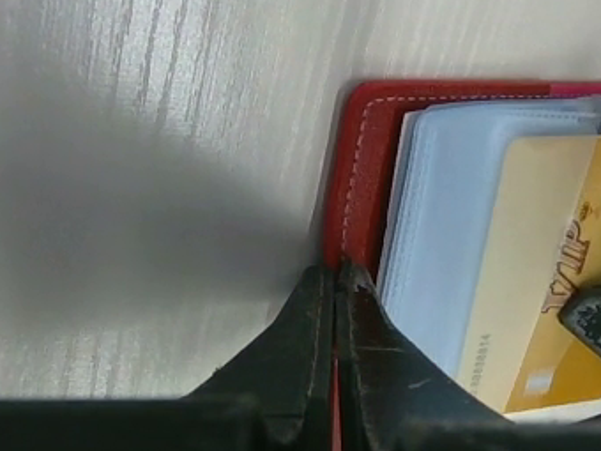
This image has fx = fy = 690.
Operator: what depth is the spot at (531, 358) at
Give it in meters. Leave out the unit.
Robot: 0.184
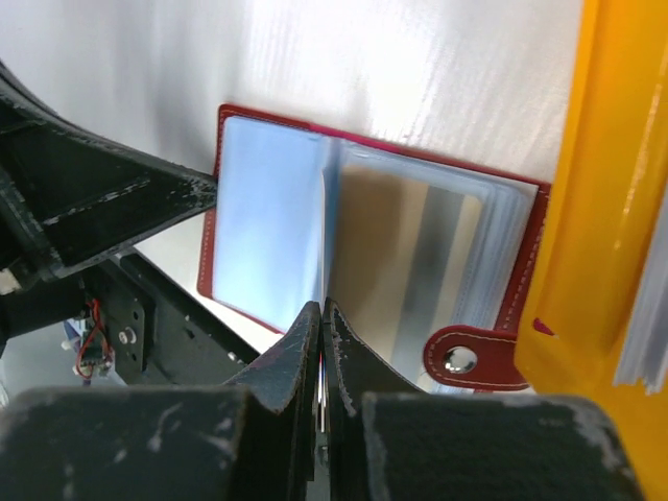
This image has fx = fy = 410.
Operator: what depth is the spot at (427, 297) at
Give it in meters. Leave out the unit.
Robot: 0.157
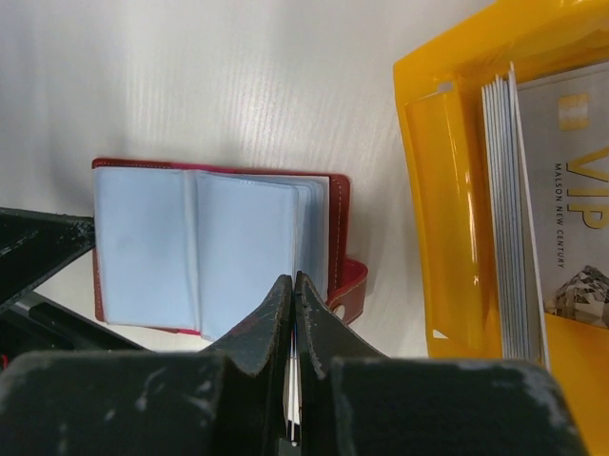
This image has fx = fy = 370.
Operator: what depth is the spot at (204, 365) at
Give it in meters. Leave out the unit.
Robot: 0.033
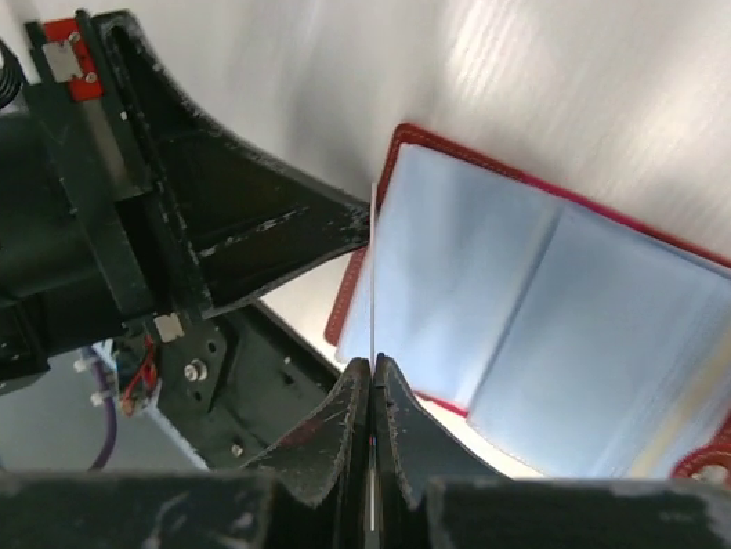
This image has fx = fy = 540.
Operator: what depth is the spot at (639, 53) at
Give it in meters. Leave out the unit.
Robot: 0.168
